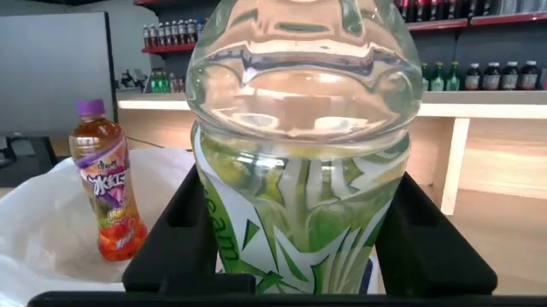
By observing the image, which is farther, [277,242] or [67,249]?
[67,249]

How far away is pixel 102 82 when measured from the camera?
2.261ft

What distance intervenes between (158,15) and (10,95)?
1.65 meters

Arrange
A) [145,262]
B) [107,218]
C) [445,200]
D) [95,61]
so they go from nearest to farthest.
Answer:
[145,262] < [107,218] < [445,200] < [95,61]

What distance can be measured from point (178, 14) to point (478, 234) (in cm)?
226.0

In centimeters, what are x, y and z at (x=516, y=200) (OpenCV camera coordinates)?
(42.0, 8.2, 47.8)

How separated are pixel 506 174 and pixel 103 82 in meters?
0.88

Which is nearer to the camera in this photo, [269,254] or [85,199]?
[269,254]

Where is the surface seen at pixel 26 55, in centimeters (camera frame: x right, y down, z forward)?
(-64.0, -25.4, 71.6)

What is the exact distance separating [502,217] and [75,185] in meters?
0.66

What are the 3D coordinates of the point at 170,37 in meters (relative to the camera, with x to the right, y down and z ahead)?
(-0.749, -0.842, 2.018)

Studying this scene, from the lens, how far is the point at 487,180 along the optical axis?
492mm

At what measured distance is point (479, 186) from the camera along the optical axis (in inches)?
19.70

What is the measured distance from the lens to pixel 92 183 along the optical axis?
1.174 ft

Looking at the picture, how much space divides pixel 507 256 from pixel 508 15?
1689 mm

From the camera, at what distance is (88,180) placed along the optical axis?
13.99 inches

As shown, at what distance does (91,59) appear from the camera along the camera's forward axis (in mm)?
688

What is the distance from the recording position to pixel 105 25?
65.3 centimetres

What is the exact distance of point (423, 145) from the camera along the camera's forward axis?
53.0cm

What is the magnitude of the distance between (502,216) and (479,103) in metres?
0.20

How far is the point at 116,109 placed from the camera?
0.70m

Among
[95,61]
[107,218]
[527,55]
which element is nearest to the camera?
[107,218]

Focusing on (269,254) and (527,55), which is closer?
(269,254)
